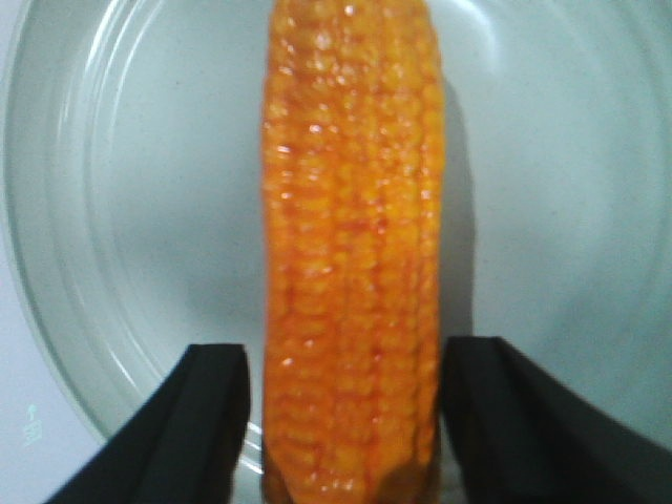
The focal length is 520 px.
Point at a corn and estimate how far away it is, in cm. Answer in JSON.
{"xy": [353, 121], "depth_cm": 10.2}
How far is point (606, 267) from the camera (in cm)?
11.9
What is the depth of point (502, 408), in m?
0.098
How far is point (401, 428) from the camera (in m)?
0.110
